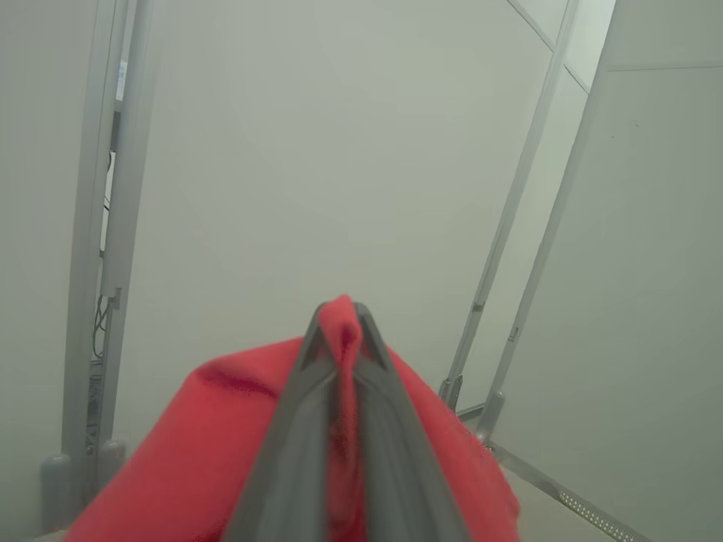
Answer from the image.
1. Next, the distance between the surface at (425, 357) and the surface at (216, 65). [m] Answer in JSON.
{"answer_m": 0.878}
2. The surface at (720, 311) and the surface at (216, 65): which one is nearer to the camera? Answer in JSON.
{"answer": "surface at (216, 65)"}
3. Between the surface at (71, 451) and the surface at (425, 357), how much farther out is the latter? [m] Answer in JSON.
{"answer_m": 0.566}
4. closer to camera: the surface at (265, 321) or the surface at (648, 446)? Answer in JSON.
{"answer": "surface at (265, 321)"}
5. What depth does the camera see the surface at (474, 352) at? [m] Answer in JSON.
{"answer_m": 1.183}
